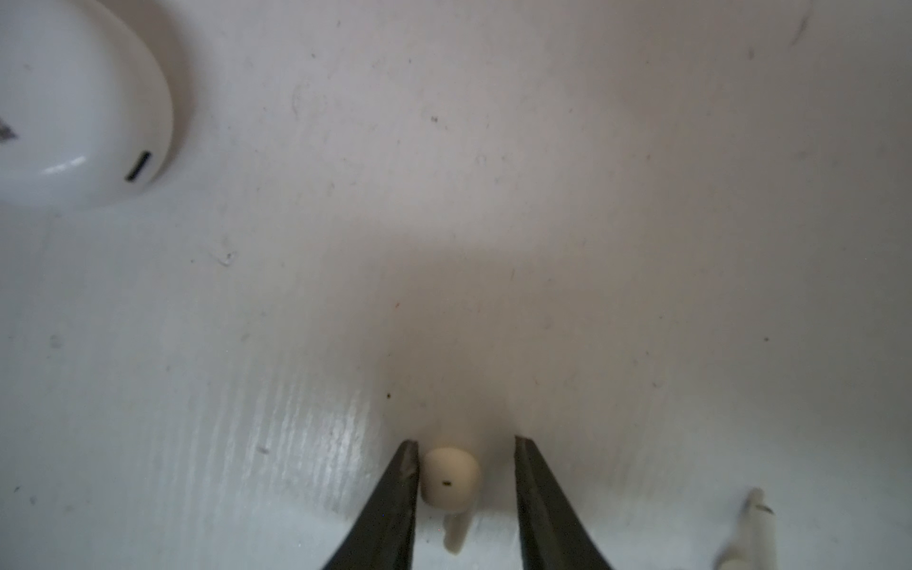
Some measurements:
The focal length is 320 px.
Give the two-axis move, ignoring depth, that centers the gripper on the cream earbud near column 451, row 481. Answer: The offset is 0.4 centimeters left and 0.3 centimeters down.
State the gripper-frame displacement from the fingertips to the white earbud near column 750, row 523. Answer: Head 9.4 centimeters right, 2.6 centimeters down and 0.1 centimeters back.
